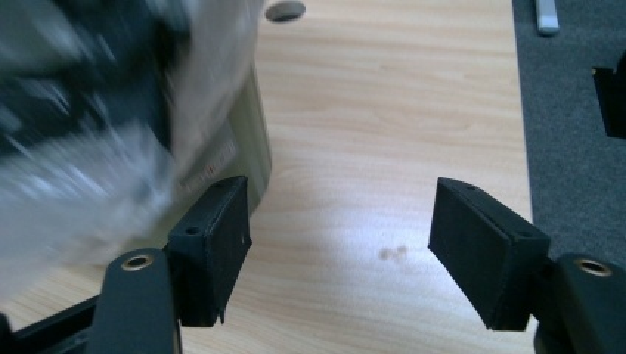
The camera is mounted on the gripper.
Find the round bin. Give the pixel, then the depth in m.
(254,148), 0.198m
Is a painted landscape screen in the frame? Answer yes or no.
no
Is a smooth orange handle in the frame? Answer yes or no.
no
